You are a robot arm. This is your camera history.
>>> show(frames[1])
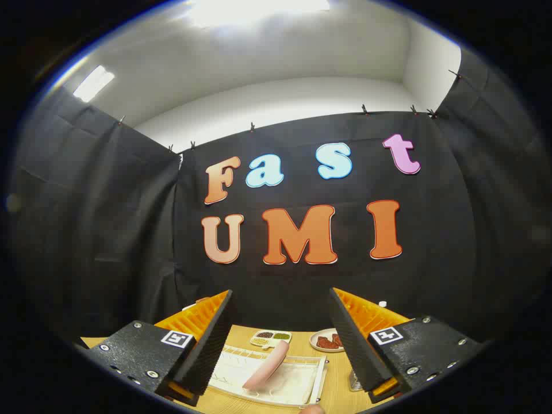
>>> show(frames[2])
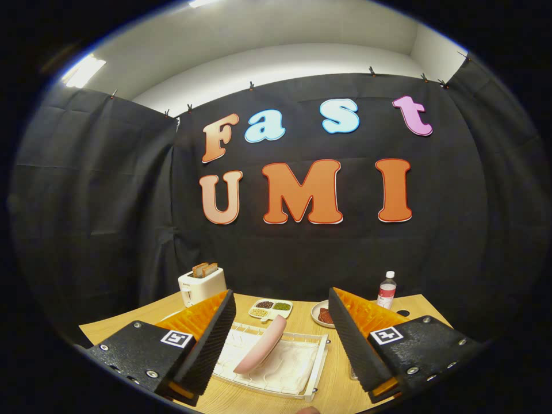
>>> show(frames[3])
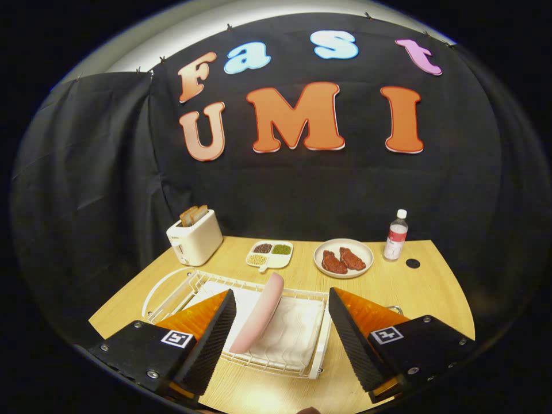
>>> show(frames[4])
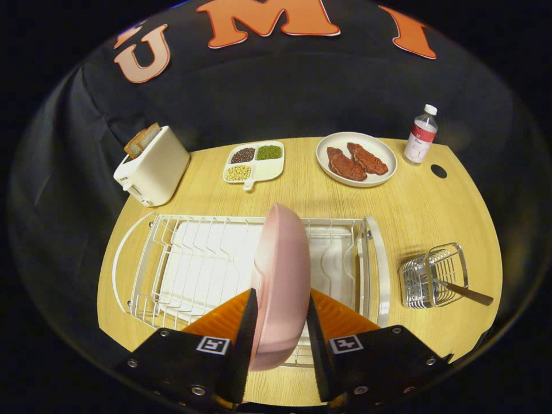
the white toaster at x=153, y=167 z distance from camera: 37.0 cm
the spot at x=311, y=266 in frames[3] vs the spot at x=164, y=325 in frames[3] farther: the spot at x=311, y=266 in frames[3]
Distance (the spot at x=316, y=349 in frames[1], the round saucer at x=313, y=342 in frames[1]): 4.7 cm
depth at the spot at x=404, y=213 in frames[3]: 45.2 cm
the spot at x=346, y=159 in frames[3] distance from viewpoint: 61.4 cm
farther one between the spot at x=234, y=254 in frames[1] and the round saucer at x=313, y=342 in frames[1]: the spot at x=234, y=254 in frames[1]
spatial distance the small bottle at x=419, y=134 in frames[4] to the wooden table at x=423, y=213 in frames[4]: 20.1 cm
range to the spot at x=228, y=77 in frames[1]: 162.4 cm
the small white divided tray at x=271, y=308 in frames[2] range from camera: 61.3 cm
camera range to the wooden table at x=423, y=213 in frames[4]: 30.0 cm
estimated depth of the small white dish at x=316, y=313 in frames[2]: 55.8 cm
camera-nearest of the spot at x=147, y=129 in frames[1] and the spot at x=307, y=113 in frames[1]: the spot at x=307, y=113 in frames[1]
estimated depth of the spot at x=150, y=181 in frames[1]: 104.5 cm
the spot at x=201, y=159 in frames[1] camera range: 125.3 cm
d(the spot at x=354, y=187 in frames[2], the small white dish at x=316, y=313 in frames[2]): 58.1 cm
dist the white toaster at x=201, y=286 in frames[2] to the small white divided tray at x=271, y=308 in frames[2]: 27.6 cm
